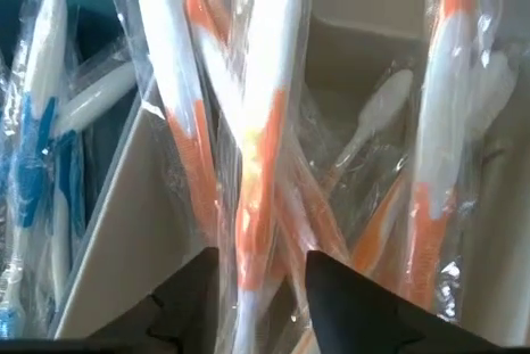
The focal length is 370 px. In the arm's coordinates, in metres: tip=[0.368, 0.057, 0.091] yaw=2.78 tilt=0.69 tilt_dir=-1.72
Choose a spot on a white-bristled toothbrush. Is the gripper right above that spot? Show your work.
White-bristled toothbrush: pixel (43, 67)
Going straight down, the gripper lands at: (264, 273)
Offset right in the image ≈ -0.097 m
Offset up in the image ≈ 0.096 m
Image right, in the arm's axes = (cos(yaw), sin(yaw)) = (cos(2.78), sin(2.78)) = (-0.935, 0.354)
Image up, in the arm's axes = (-sin(yaw), cos(yaw)) = (-0.354, -0.935)
Move = offset right × image right + offset up × image up = -0.097 × (-0.935, 0.354) + 0.096 × (-0.354, -0.935) = (0.057, -0.124) m
Target = tip + move = (0.368, 0.057) + (0.057, -0.124) = (0.425, -0.067) m
Distance to move = √(0.057² + (-0.124)²) = 0.136 m
Lined up (within 0.02 m)? 0.136 ≥ 0.02, so no
